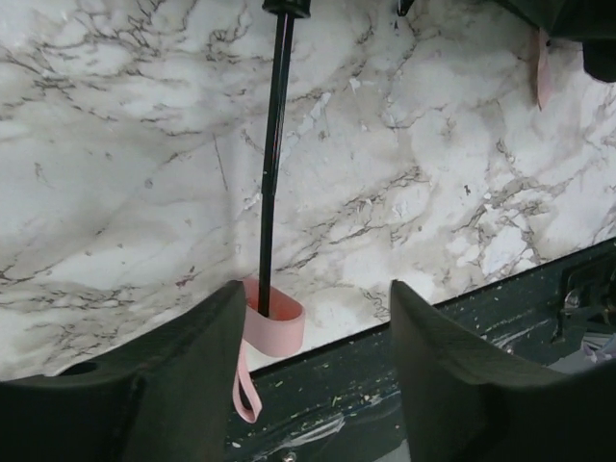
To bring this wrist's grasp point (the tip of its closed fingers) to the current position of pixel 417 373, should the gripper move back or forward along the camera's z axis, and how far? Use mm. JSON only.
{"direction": "back", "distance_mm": 51}

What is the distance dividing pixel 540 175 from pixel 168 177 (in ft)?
1.04

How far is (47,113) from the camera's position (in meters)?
0.19

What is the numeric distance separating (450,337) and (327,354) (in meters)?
0.23

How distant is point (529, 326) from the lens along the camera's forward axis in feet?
1.36

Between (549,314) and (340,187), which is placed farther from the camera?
(549,314)

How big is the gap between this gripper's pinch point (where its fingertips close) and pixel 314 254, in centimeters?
12.7

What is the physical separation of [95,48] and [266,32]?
8.4 cm

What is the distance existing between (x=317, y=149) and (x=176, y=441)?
7.85 inches

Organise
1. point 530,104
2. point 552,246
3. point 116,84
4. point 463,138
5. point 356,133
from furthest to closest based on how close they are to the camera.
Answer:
point 552,246
point 530,104
point 463,138
point 356,133
point 116,84

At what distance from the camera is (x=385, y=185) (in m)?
0.29

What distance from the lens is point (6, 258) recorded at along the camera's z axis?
20.2 cm

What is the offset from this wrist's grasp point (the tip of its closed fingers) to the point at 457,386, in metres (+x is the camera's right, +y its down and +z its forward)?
(0.021, 0.004, -0.084)

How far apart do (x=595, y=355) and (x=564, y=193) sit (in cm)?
24.4

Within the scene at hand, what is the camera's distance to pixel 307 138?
0.831 ft

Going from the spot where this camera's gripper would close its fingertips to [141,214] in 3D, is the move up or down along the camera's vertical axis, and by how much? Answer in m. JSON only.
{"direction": "up", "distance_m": 0.029}

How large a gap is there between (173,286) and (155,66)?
0.12m

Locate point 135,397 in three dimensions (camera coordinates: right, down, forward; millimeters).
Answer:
(-27, 26, 67)

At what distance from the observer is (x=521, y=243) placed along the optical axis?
1.230 feet

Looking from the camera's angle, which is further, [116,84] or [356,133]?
[356,133]

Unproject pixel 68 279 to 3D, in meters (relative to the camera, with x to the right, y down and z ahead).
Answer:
(-0.119, 0.024, 0.216)

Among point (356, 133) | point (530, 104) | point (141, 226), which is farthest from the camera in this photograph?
point (530, 104)

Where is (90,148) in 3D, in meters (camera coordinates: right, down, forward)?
(-0.103, -0.039, 0.205)

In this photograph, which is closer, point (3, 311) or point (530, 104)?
point (3, 311)

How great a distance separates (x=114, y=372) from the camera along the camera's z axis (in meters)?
0.07

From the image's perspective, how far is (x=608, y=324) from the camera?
473 mm

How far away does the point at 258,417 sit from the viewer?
11.41 inches
